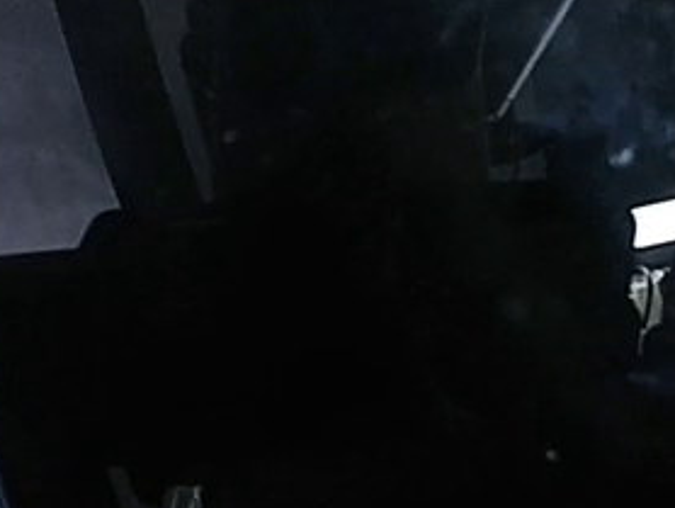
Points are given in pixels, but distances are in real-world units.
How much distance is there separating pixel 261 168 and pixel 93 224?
0.049 ft

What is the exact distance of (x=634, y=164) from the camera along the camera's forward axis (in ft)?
0.210

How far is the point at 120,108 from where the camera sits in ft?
0.207

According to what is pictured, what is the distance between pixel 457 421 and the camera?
0.242 ft

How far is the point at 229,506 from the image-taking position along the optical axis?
78 mm

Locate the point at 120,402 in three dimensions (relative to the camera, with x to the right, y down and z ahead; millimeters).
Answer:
(-20, 13, 74)

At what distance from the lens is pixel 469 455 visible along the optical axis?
0.247 ft

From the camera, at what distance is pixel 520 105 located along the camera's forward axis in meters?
0.062

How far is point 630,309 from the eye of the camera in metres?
0.069

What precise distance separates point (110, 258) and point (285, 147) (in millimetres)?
18

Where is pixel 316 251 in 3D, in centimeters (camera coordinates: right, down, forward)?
(-0.2, 0.0, 6.8)

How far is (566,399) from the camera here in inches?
2.87

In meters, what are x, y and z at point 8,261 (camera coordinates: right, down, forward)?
(-0.029, 0.000, 0.069)

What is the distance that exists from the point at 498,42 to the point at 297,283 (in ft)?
0.083

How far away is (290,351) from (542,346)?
2.2 cm

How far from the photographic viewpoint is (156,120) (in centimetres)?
6.3
